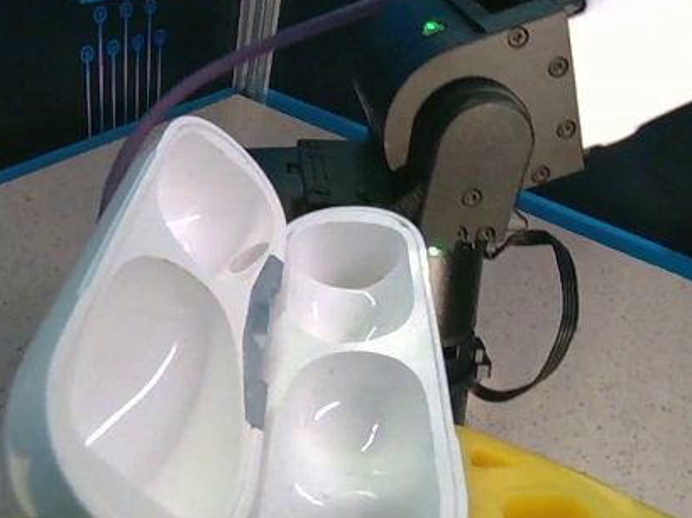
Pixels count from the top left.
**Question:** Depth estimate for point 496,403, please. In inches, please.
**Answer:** Estimated at 19.5 inches.

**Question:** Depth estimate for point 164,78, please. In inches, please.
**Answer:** Estimated at 31.6 inches.

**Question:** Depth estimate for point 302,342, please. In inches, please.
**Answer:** Estimated at 2.9 inches.

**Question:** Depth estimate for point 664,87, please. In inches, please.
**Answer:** Estimated at 8.4 inches.

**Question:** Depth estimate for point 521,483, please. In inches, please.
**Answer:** Estimated at 2.8 inches.

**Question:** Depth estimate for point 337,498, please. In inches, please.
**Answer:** Estimated at 2.6 inches.

